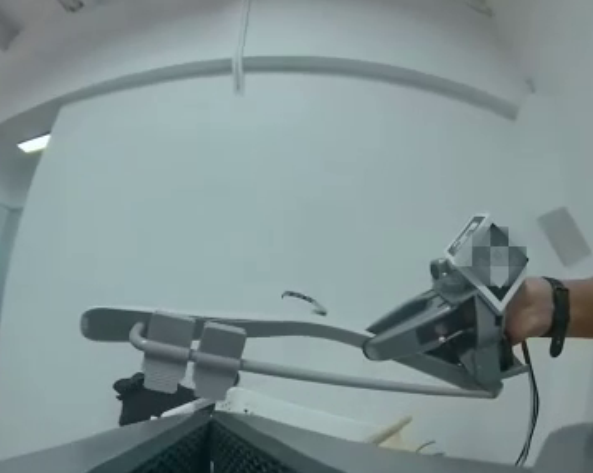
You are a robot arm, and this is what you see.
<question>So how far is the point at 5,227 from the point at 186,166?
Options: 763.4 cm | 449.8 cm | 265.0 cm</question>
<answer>449.8 cm</answer>
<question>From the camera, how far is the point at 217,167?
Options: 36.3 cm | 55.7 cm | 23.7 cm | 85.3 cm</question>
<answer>85.3 cm</answer>
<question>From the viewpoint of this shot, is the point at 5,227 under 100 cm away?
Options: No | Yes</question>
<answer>No</answer>
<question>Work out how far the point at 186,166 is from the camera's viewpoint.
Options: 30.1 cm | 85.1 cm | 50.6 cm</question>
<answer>85.1 cm</answer>
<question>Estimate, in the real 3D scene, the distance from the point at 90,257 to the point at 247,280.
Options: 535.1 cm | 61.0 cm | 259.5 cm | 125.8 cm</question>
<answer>61.0 cm</answer>
